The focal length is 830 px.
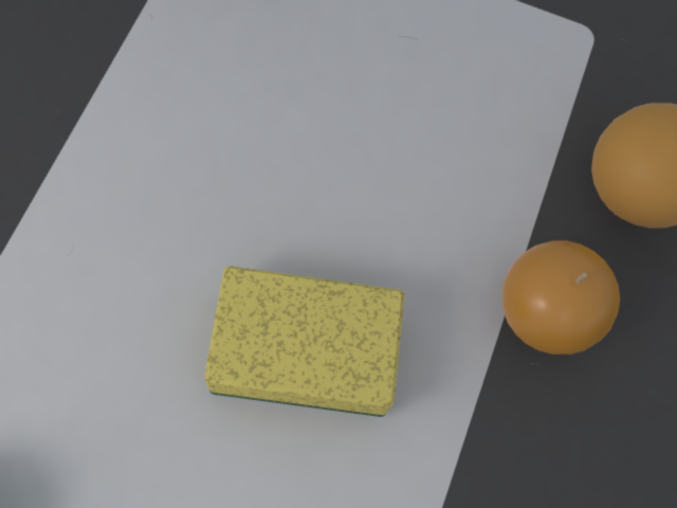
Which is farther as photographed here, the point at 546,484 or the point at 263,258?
the point at 263,258

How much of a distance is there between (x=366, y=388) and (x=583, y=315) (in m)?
0.118

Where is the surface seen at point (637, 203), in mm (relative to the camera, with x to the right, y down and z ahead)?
(167, -28, 463)

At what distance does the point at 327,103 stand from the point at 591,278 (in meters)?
0.196

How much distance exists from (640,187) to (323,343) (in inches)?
7.66

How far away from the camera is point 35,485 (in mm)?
429

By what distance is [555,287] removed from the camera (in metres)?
0.428

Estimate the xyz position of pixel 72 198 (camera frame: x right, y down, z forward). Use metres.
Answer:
(-0.156, -0.032, 0.485)

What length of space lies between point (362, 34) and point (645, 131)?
190mm

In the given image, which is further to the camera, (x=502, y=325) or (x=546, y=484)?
(x=502, y=325)

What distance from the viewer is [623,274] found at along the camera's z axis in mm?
494

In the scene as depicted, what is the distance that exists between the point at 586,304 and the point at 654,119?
116mm

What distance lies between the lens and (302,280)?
441 millimetres

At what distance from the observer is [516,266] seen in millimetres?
449

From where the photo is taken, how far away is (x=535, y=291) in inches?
16.99

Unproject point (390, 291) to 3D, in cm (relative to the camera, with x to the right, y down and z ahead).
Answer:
(2.8, 2.0, 44.3)

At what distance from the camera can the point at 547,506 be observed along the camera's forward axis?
0.445m

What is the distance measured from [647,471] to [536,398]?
71 mm

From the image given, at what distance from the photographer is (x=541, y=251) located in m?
0.443

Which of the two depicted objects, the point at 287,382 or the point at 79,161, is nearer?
the point at 287,382

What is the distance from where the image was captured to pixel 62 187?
48.7 centimetres
